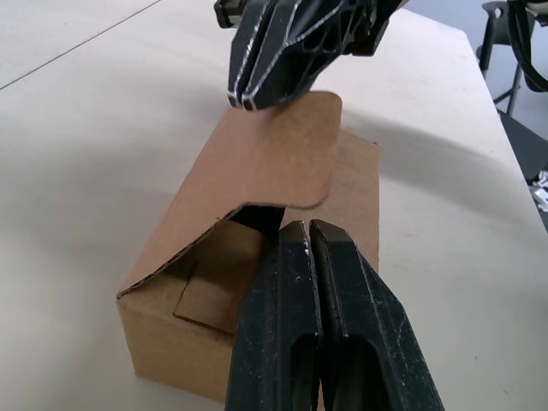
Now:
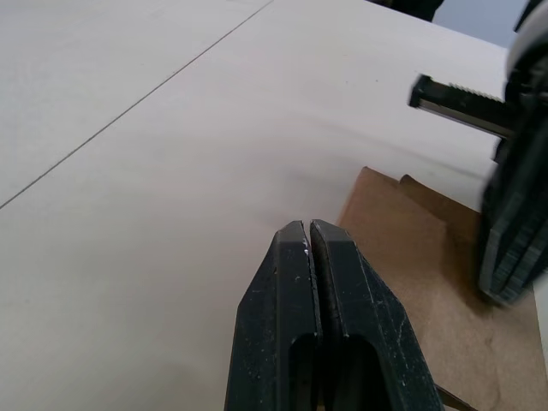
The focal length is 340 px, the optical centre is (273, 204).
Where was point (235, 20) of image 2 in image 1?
out of view
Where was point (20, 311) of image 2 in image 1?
out of view
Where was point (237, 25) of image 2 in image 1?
out of view
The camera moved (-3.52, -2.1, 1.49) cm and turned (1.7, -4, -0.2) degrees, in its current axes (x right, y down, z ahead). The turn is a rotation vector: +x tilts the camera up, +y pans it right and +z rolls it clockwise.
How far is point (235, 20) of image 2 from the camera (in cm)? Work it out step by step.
Same point in image 1: out of view, so can't triangulate
Depth by eye ~ 39.3 cm
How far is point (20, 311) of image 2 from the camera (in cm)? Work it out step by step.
Same point in image 1: out of view, so can't triangulate
Depth by eye ~ 13.1 cm
